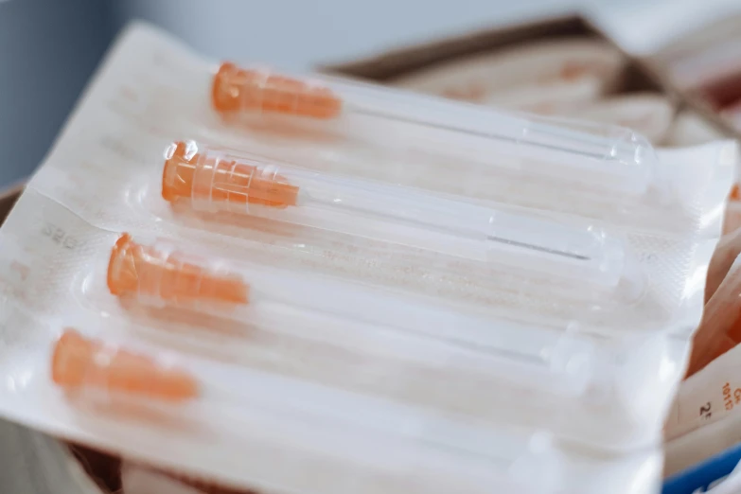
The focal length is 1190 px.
The orange plastic connector at [115, 370]: how long? Round it. -> 2 cm
